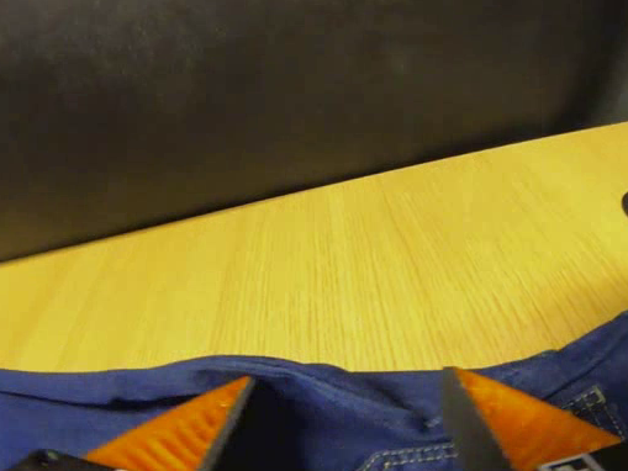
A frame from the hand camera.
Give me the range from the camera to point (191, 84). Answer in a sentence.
Point (191, 84) has a depth from the camera of 0.319 m.
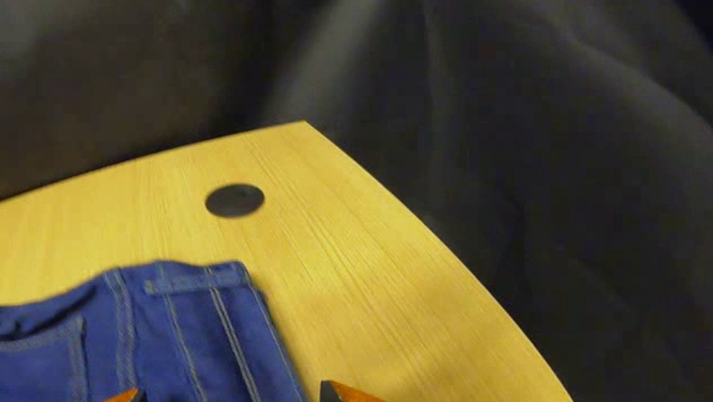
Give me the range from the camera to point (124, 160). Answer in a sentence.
Point (124, 160) has a depth from the camera of 0.414 m.
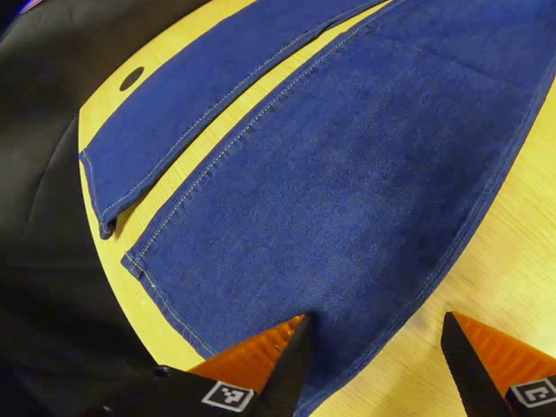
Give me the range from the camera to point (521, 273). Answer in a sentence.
Point (521, 273) has a depth from the camera of 0.108 m.
